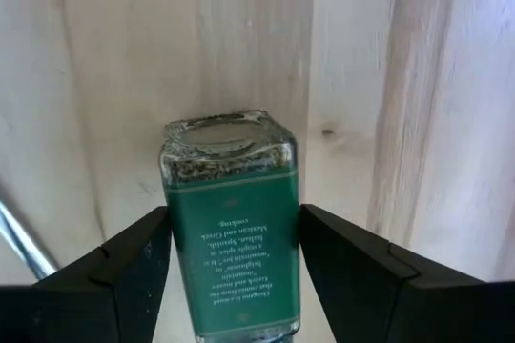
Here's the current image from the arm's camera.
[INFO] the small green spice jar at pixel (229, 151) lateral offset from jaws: 0.6 cm to the left
